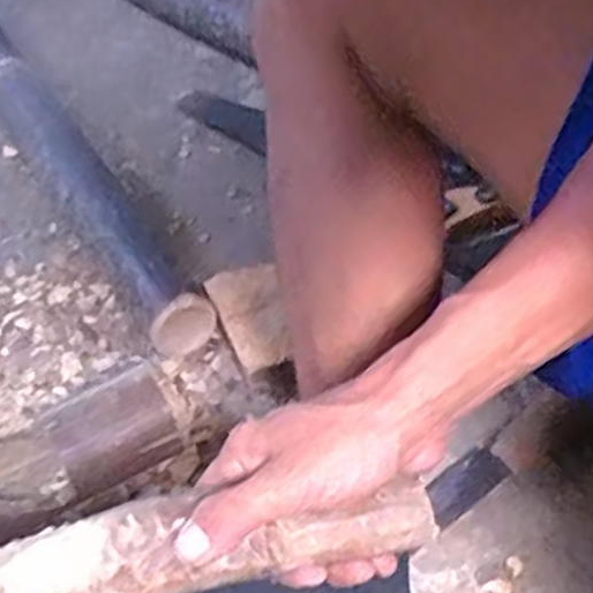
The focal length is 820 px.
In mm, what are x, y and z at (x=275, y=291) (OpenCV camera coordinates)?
(-19, -2, 735)

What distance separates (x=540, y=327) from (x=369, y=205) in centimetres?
13.6

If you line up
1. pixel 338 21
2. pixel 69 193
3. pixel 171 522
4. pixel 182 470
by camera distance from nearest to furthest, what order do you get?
pixel 171 522 < pixel 338 21 < pixel 182 470 < pixel 69 193

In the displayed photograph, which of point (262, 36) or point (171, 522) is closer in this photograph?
point (171, 522)

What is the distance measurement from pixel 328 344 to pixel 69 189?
1.403 feet

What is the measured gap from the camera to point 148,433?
635 mm

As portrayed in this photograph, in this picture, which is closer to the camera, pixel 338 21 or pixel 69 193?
pixel 338 21

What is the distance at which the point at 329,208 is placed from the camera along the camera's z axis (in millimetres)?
489

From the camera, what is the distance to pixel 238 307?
72.4cm

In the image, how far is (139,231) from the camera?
83.1 cm

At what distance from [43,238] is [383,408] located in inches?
23.10

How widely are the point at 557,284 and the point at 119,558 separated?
0.777 feet

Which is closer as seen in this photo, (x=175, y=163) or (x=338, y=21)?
(x=338, y=21)

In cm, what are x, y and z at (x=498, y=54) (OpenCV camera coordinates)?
(13.7, -16.0, 59.8)

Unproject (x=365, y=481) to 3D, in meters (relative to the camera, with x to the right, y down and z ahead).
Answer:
(0.032, 0.086, 0.372)

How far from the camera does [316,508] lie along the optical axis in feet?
1.208

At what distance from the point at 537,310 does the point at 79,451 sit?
37.1cm

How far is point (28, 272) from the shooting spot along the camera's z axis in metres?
0.827

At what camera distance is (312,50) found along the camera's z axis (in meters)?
0.518

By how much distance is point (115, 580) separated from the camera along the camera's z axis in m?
0.361

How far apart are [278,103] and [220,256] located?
332 mm

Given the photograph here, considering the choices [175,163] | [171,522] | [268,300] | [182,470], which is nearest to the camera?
[171,522]

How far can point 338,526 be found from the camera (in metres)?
0.382
